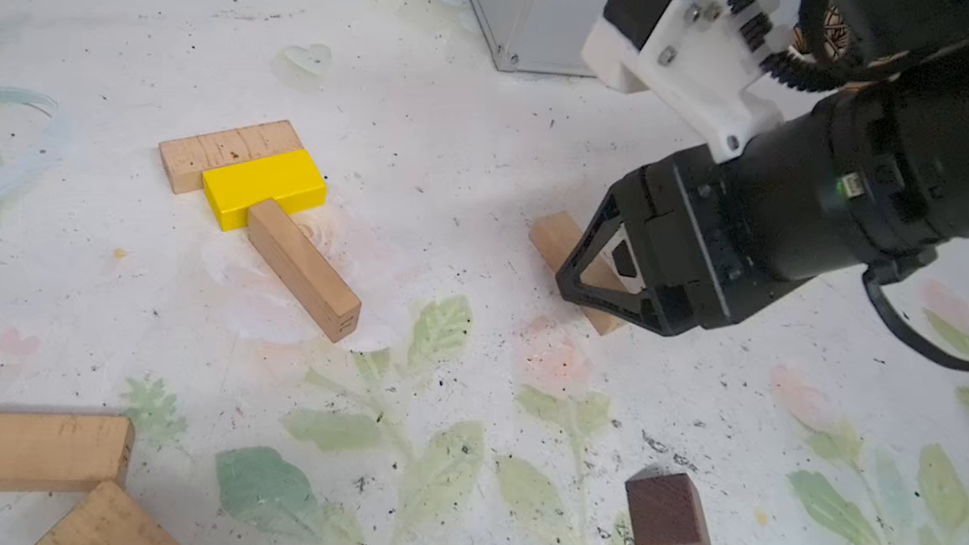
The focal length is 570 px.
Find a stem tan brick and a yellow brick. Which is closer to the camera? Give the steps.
Stem tan brick: pixel (303, 271), depth ≈ 27.5 cm
Yellow brick: pixel (265, 187), depth ≈ 31.1 cm
Comparison: 27.5 < 31.1
Closer to the camera: stem tan brick
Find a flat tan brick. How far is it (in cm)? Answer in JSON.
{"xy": [9, 451], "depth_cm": 21.3}
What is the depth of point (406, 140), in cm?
37.8
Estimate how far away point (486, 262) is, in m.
0.337
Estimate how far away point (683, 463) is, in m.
0.294
